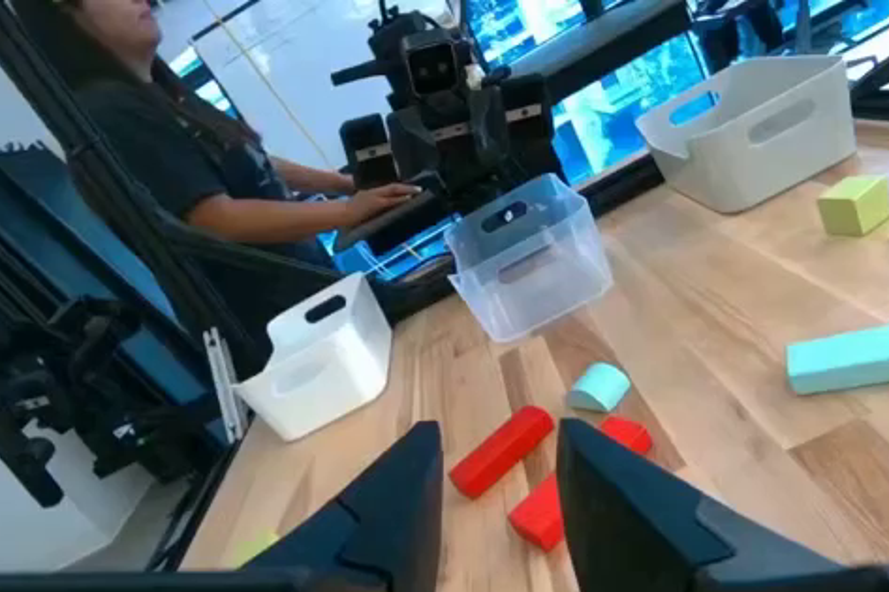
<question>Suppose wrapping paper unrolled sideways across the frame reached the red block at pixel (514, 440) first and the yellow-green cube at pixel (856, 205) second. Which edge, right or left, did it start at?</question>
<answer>left</answer>
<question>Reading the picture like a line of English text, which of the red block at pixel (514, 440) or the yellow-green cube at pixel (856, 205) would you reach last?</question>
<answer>the yellow-green cube</answer>
